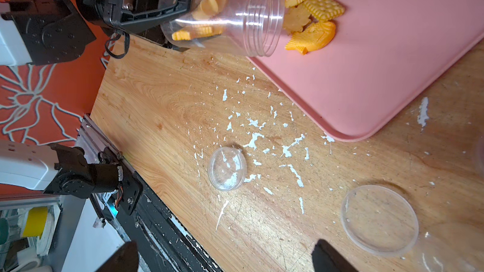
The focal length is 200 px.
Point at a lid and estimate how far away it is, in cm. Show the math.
Pixel: (379, 217)
Opposite edges: (365, 249), (394, 191)
Apparent span = √((394 − 365)² + (249 − 191)²) = 65 px
Physical span ≈ 6.5 cm
Depth = focal length × physical span ÷ apparent span = 200 × 6.5 ÷ 65 = 20.0 cm
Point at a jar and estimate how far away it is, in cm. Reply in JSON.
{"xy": [233, 22], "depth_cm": 19.6}
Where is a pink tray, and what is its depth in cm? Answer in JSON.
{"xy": [425, 7], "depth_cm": 21.5}
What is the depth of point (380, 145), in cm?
22.4
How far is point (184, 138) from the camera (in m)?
0.399
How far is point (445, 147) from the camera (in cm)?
19.5
